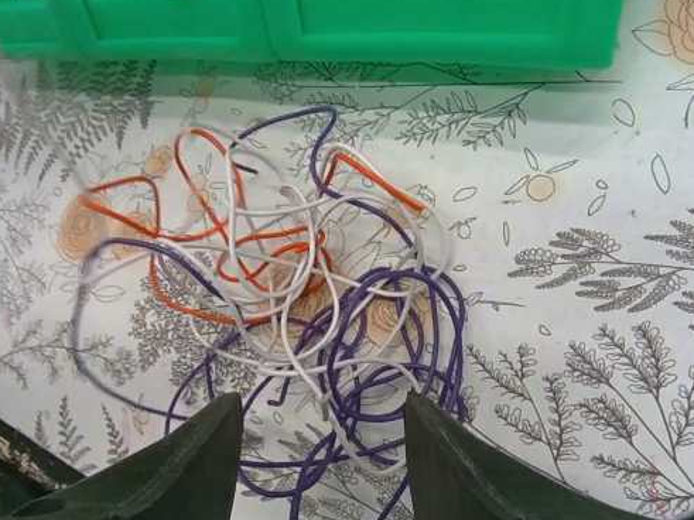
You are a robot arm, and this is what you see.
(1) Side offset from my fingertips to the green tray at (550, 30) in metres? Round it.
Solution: right: 0.07 metres
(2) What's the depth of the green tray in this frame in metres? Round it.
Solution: 0.16 metres
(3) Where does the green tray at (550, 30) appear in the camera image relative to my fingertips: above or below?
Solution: above
